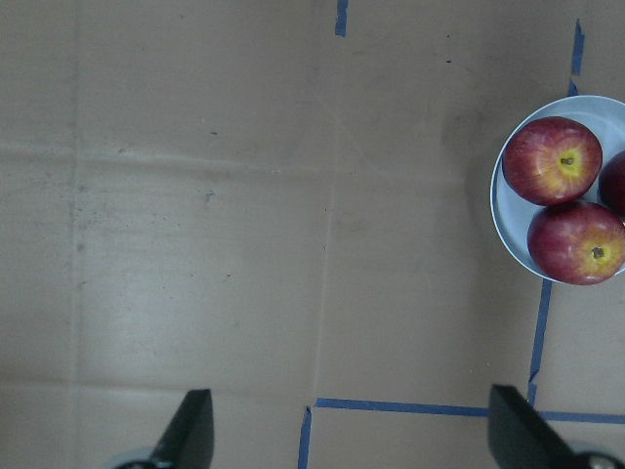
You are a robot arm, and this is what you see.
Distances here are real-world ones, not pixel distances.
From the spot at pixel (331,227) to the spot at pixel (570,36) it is 30.2 cm.
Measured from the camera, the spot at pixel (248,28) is 43.6 cm away.
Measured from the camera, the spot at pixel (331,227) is 45.8 cm away.
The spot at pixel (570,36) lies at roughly 44.7 cm from the camera.
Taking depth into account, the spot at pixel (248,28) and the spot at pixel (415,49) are 16.3 cm apart.
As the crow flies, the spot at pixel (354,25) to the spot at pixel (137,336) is 37.7 cm.
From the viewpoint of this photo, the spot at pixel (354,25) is 43.9 cm away.
